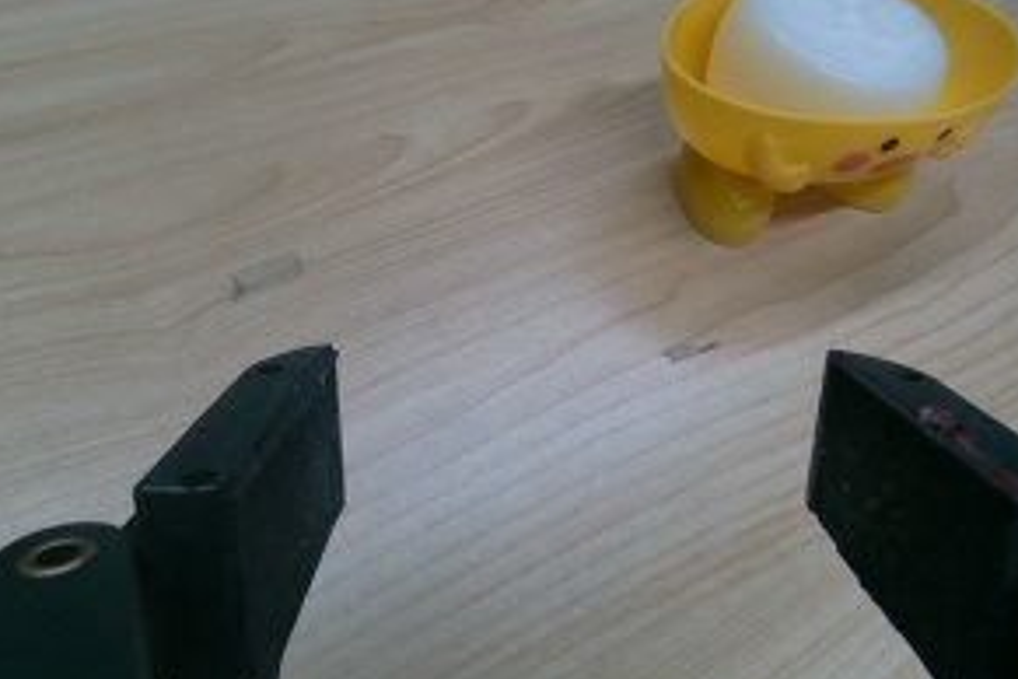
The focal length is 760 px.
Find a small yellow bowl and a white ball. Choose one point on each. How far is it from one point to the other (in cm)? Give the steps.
Small yellow bowl: pixel (764, 152), depth ~ 21.2 cm
White ball: pixel (830, 50), depth ~ 20.8 cm
Difference in the image plane ~ 3.2 cm
Depth difference = 21.2 - 20.8 = 0.4 cm
Straight-line distance = sqrt(difference in the image plane**2 + depth difference**2) = sqrt(3.2**2 + 0.4**2) = 3.2 cm
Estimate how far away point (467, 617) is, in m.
0.174
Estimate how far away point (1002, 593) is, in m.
0.069
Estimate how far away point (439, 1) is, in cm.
30.5
